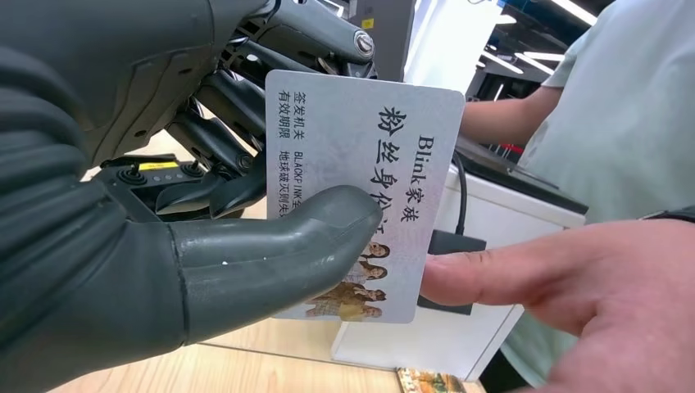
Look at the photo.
the spot at [474, 327] depth value: 44.6 cm
distant one of the spot at [667, 202], the spot at [557, 352]: the spot at [557, 352]
depth of the spot at [402, 352]: 45.2 cm
the spot at [539, 374] depth value: 51.3 cm
the spot at [489, 336] z distance from camera: 45.6 cm
the spot at [442, 358] distance from lens: 46.4 cm
the spot at [667, 202] → the spot at [442, 358] length: 32.8 cm
the spot at [402, 352] → the spot at [557, 352] length: 23.3 cm
